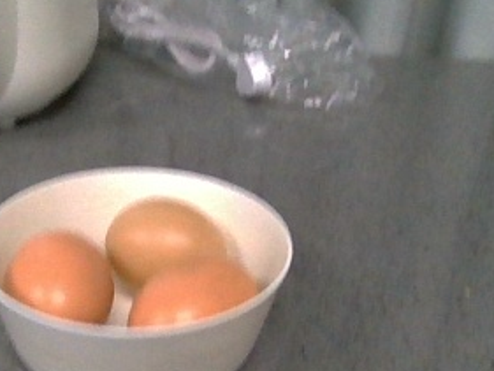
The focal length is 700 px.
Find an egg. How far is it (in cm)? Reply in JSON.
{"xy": [58, 273], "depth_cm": 25.7}
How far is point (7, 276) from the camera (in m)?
0.262
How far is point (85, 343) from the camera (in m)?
0.224
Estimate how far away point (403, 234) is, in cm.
37.0
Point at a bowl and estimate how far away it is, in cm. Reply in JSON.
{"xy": [113, 364], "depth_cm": 23.0}
